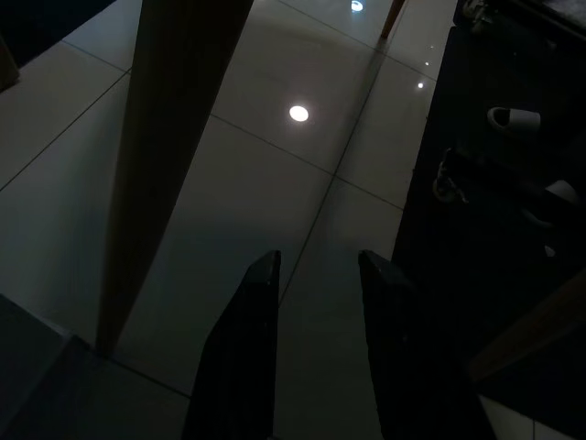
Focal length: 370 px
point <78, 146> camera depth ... 31 inches
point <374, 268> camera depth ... 4 inches
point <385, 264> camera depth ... 4 inches
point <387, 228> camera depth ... 35 inches
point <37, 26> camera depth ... 36 inches
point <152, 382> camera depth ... 24 inches
